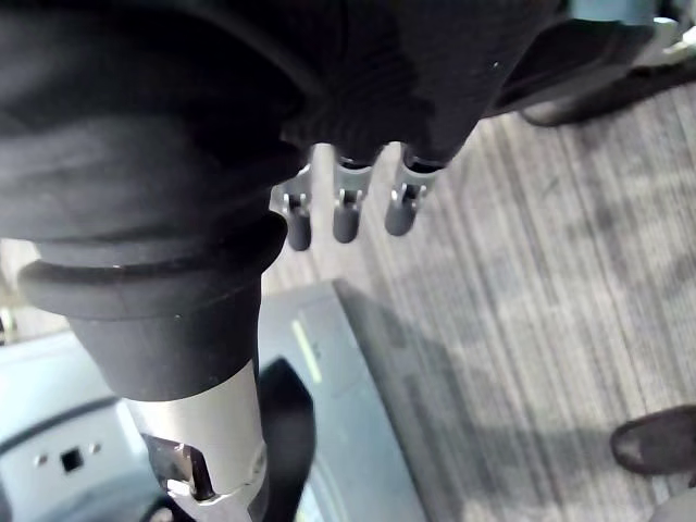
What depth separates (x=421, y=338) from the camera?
0.638m

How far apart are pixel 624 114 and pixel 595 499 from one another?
24.21 inches

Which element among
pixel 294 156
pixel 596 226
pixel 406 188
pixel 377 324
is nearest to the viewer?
pixel 294 156

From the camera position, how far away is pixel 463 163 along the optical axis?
0.541m

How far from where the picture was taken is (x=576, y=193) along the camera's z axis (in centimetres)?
48.5

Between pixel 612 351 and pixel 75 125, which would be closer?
pixel 75 125

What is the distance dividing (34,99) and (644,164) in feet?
2.042

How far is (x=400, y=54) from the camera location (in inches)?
2.07

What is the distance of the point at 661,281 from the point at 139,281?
0.637 metres

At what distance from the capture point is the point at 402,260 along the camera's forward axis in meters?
0.620

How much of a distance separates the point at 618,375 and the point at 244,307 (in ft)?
2.114

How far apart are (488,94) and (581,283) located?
558mm

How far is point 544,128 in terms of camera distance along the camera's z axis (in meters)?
0.483

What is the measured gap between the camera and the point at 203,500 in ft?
0.252

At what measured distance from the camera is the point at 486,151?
0.522 metres

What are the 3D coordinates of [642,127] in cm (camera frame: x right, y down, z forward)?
(40.6, -19.6, 43.4)

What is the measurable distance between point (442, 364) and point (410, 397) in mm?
106

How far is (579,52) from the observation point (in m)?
0.098

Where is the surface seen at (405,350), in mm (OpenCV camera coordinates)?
(132, 153, 660)

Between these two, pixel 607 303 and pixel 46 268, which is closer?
pixel 46 268

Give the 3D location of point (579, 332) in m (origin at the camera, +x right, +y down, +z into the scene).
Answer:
(0.378, 0.091, 0.518)

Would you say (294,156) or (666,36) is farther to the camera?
(666,36)

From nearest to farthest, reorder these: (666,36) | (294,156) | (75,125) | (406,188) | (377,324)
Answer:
(75,125), (294,156), (406,188), (666,36), (377,324)
